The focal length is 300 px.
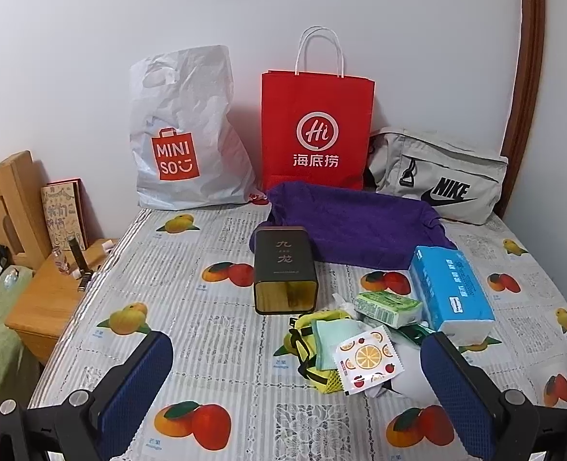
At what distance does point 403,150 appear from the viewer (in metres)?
0.590

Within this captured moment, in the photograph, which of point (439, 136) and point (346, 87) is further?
point (439, 136)

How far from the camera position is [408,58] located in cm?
59.4

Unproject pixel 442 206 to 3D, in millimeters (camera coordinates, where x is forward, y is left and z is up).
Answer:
(601, -356, 60)

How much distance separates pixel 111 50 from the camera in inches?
21.63

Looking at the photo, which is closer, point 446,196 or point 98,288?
point 98,288

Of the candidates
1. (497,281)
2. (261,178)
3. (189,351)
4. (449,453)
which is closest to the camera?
(449,453)

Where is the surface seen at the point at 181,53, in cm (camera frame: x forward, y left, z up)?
(40.6, 17.0, 29.3)

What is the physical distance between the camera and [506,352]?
0.311 metres

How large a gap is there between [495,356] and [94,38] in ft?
3.445

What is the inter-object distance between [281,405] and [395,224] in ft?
1.416

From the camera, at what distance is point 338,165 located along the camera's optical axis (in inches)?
24.56

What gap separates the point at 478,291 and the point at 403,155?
14.00 inches

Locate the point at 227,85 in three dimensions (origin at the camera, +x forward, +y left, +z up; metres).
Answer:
(0.488, 0.104, 0.263)

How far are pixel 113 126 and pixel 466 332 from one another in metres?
0.869

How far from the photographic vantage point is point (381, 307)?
326 millimetres

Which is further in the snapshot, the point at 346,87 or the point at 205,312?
the point at 346,87

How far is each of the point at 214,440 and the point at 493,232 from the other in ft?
2.353

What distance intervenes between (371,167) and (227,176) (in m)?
0.318

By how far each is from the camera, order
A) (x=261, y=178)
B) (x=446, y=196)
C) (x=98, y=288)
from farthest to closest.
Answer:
1. (x=261, y=178)
2. (x=446, y=196)
3. (x=98, y=288)

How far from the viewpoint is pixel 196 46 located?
0.572 meters

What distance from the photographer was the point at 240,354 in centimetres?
32.8

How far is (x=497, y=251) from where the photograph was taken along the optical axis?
1.713 feet
